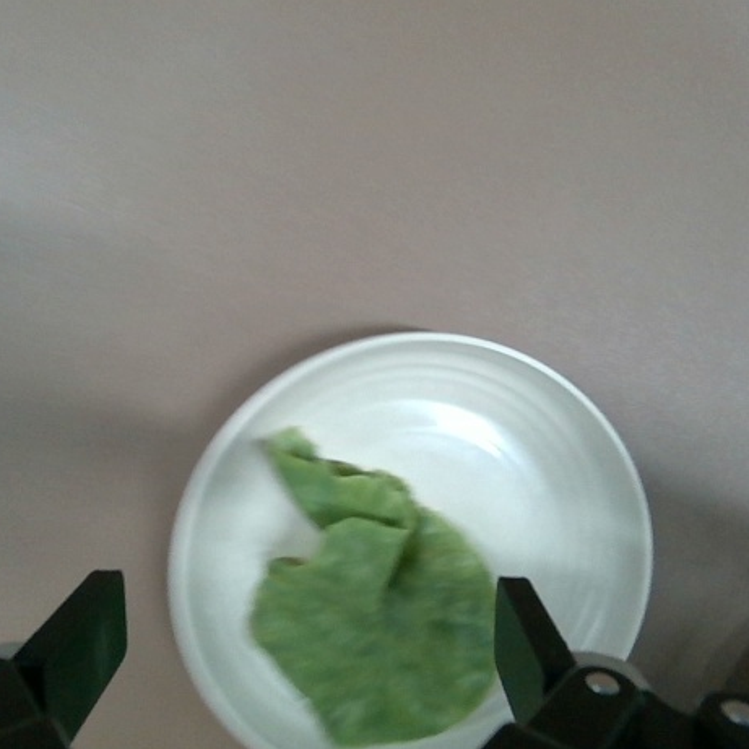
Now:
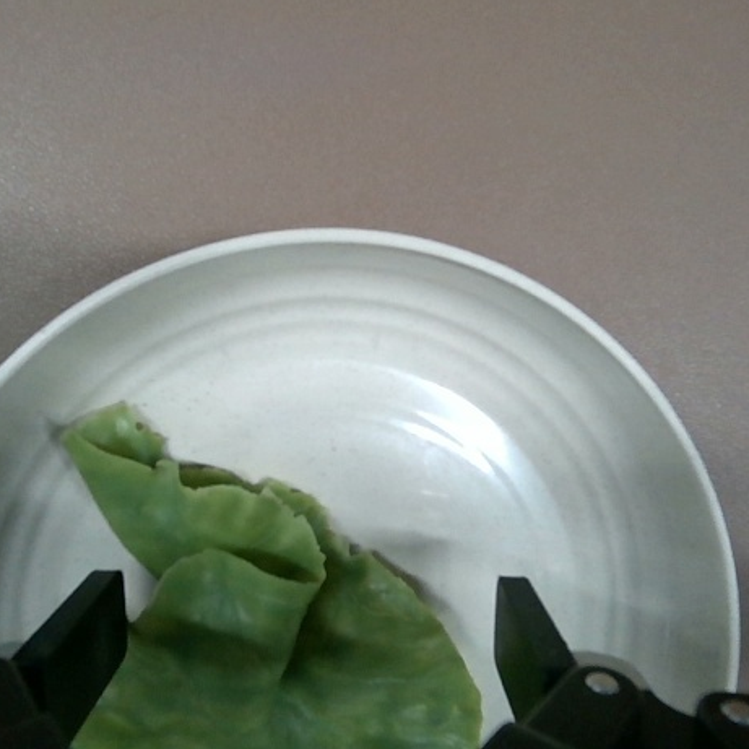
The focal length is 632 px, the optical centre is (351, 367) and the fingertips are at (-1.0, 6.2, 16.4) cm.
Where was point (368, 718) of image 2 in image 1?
[436, 608]
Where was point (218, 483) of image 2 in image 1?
[353, 474]
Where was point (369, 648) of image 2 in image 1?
[436, 566]
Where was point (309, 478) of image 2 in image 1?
[400, 468]
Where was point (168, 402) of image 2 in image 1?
[320, 425]
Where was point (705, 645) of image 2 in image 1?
[634, 555]
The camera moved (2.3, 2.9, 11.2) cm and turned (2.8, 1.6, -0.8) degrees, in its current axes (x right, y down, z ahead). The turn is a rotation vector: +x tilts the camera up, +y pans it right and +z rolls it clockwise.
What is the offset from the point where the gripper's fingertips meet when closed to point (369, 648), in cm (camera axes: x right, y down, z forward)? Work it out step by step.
Match in image 1: (436, 566)
Lens distortion: small
With the camera's turn undone = (436, 566) rotated by (-2.8, -1.6, 0.8) degrees = (416, 601)
Parallax in x = 416 − 369 = 47 px
Pixels from centre = 416 − 351 = 65 px
Depth = (focal length × move right − pixels from centre × move ahead) ÷ parallax = (632 × 2.3 − 65 × 11.2) ÷ 47 = (1453.6 − 728) ÷ 47 = 725.6 ÷ 47 = 15.4 cm
Right of the camera = (x − centre x) × depth ÷ focal length = (369 − 351) × 15.4 ÷ 632 = 0.4 cm
Down from the camera = (y − centre y) × depth ÷ focal length = (648 − 367) × 15.4 ÷ 632 = 6.8 cm
From the fingertips = (right, down, depth) − fingertips = (0.4, 6.8, 15.4) − (-1.0, 6.2, 16.4) = (1.4, 0.6, -1.0) cm
Is that point where the fingertips would close? yes
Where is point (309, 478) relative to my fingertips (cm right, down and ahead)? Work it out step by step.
Match in image 1: (400, 468)
Lens distortion: small
With the camera's turn undone = (400, 468) rotated by (-2.8, -1.6, 0.8) degrees = (381, 500)
Parallax in x = 381 − 309 = 72 px
Pixels from centre = 381 − 351 = 30 px
Depth = (focal length × move right − pixels from centre × move ahead) ÷ parallax = (632 × 2.3 − 30 × 11.2) ÷ 72 = (1453.6 − 336) ÷ 72 = 1117.6 ÷ 72 = 15.5 cm
Right of the camera = (x − centre x) × depth ÷ focal length = (309 − 351) × 15.5 ÷ 632 = -1.0 cm
Down from the camera = (y − centre y) × depth ÷ focal length = (478 − 367) × 15.5 ÷ 632 = 2.7 cm
From the fingertips = (right, down, depth) − fingertips = (-1.0, 2.7, 15.5) − (-1.0, 6.2, 16.4) = (0.0, -3.5, -0.9) cm
Is that point where the fingertips would close? no
